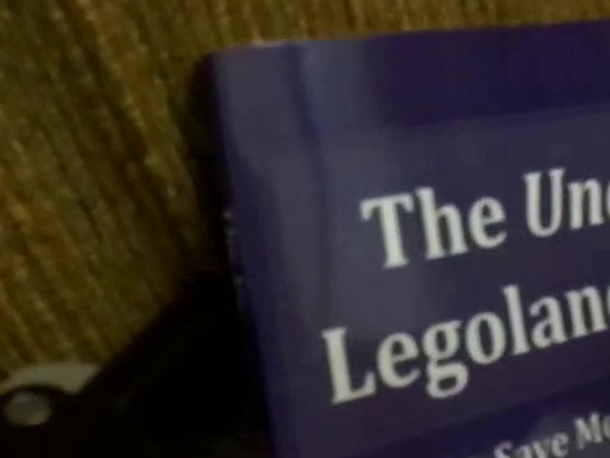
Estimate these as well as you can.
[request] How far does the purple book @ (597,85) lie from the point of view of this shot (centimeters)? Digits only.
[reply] 16.0
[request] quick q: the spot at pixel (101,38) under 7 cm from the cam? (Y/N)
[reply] N.
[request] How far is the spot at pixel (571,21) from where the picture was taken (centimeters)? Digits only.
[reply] 16.2
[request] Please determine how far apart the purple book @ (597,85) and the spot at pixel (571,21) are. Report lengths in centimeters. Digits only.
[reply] 1.2
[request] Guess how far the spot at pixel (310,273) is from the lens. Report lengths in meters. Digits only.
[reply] 0.140
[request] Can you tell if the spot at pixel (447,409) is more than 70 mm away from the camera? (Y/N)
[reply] Y.
